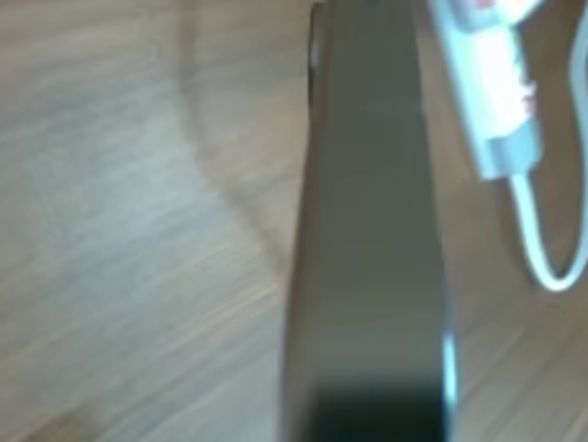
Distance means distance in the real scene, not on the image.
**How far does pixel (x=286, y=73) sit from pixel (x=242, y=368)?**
0.146 meters

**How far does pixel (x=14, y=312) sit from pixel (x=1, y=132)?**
0.063 meters

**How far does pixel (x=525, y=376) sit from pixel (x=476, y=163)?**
0.158 meters

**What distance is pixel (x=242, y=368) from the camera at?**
0.378 meters

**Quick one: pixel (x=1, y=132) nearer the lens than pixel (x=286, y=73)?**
yes

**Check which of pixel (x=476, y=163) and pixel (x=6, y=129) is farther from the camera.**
pixel (x=476, y=163)

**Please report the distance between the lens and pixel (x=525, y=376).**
0.581 meters

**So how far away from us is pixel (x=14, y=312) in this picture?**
0.299 meters

